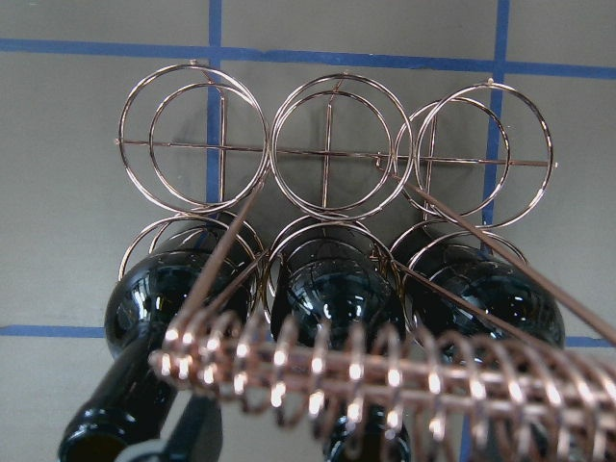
distance from camera to point <62, 366>? Report lengths in inches.
15.5in
What distance is point <507, 84> from the camera at? Report lengths in inches.
14.7in
camera to point <466, 273> longer than camera to point <357, 67>?
No
How far off is point <508, 302> from whoever took this picture? Report lengths in inches.
8.7in
Is point <567, 113> located more distant from the camera compared to point <138, 425>?
Yes
